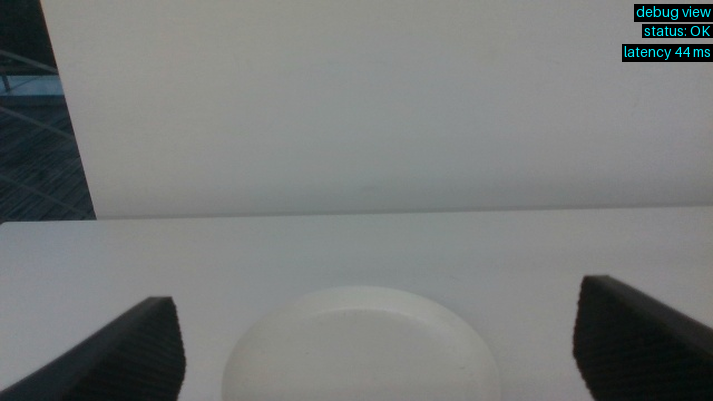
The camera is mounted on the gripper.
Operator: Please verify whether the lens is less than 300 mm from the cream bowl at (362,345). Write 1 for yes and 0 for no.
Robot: 0
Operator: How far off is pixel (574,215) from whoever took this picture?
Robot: 607 mm.
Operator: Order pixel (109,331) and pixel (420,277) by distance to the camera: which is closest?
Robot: Pixel (109,331).
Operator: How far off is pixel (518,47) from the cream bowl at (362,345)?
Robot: 389 mm.
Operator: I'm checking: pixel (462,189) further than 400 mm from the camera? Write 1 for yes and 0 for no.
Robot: 1
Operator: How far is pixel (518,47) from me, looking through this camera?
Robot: 583 mm.
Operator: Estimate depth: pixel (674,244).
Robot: 547 mm.
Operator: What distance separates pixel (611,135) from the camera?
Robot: 643 mm.
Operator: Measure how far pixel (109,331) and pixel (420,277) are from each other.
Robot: 411 mm.
